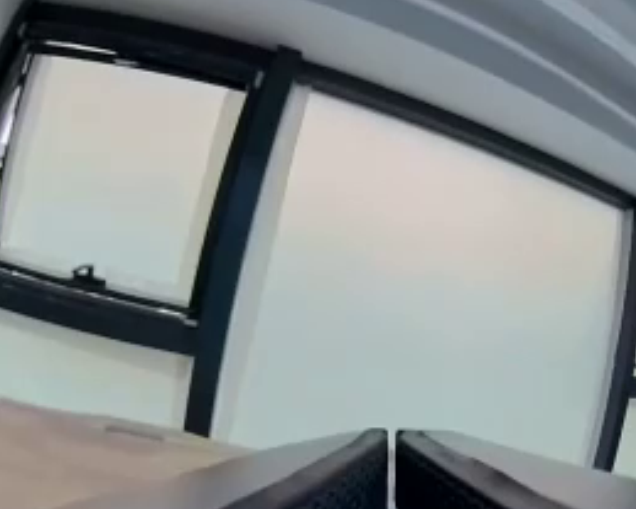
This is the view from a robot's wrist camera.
pixel (620, 288) range from camera: 135.7 centimeters
camera-to-pixel (315, 414) distance: 114.8 centimeters
point-to-point distance pixel (315, 414)–pixel (620, 288): 145.1 centimeters
viewer distance to pixel (381, 161): 122.8 centimeters
